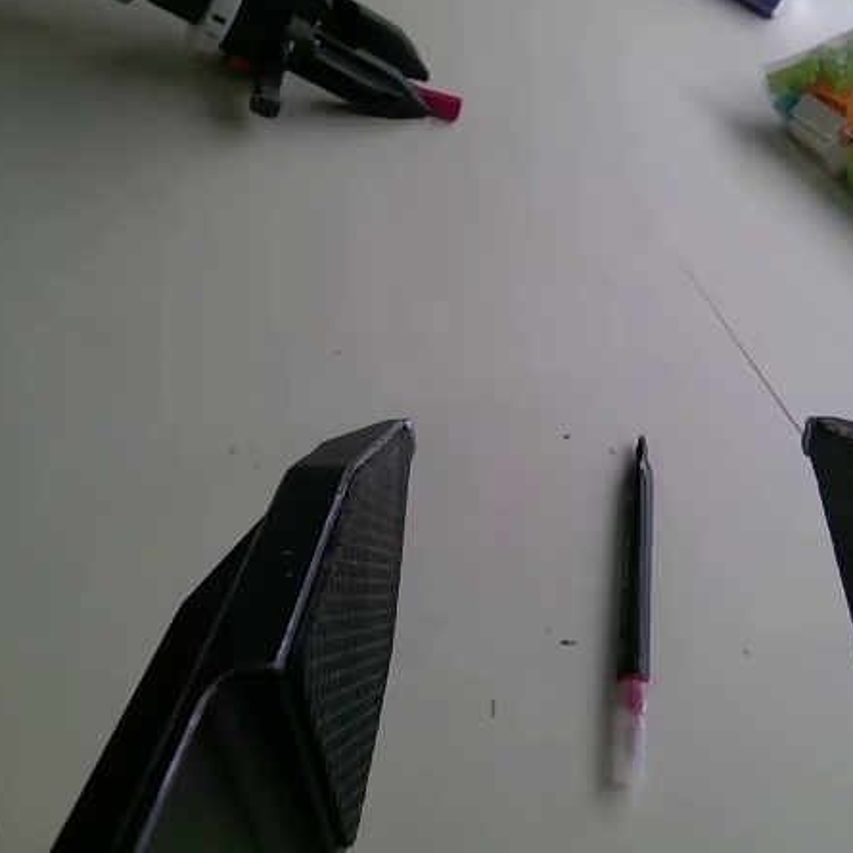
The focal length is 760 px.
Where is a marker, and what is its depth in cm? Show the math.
Location: (639, 493)
Endpoints: (627, 787), (642, 438)
Span in pixels = sqrt((642 - 627)^2 + (787 - 438)^2) = 349 px
Real span: about 12.5 cm
Depth = focal length * real span / span in pixels = 760 * 12.5 / 349 = 27.2 cm
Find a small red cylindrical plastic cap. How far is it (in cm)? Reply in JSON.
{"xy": [443, 106], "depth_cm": 37.7}
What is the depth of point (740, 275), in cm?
42.2
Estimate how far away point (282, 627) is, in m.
0.06
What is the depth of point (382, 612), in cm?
8.4
